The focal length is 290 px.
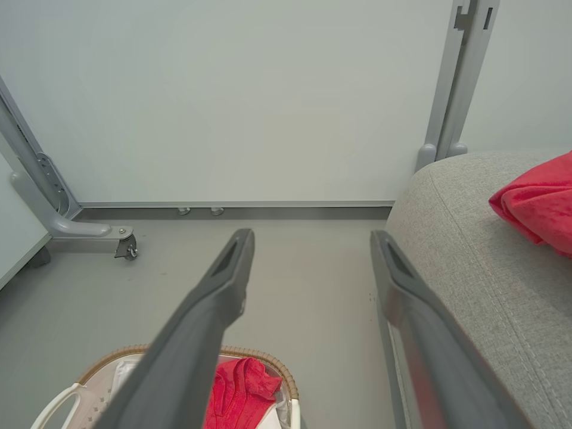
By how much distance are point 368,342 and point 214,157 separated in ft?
1.67

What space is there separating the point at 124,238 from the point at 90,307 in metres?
0.16

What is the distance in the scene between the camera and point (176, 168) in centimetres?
71.5

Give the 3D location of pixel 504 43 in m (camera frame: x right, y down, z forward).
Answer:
(0.390, -0.307, 0.487)

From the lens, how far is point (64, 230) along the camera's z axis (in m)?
0.69

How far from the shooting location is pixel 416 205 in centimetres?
36.3

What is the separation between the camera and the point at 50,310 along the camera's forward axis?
0.63m

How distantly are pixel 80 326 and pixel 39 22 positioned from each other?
1.928ft

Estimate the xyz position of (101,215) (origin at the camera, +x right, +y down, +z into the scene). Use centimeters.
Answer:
(-54.2, 0.3, 88.2)

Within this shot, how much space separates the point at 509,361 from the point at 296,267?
493mm

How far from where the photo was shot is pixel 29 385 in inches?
20.03

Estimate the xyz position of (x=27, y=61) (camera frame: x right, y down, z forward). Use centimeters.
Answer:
(-52.2, -30.8, 58.7)

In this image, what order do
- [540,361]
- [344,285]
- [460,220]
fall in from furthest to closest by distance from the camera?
[344,285], [460,220], [540,361]

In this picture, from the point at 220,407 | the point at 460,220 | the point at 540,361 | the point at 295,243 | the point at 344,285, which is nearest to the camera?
the point at 540,361

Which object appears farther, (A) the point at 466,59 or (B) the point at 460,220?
(A) the point at 466,59

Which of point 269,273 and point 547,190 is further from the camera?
point 269,273

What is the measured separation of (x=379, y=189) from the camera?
2.301ft

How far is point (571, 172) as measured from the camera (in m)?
0.19

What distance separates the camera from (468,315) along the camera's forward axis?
235 mm

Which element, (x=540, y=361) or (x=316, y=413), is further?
(x=316, y=413)

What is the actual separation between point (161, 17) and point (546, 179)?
0.61 meters

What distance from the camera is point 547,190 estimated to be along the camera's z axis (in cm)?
18.9

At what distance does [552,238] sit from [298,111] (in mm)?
502
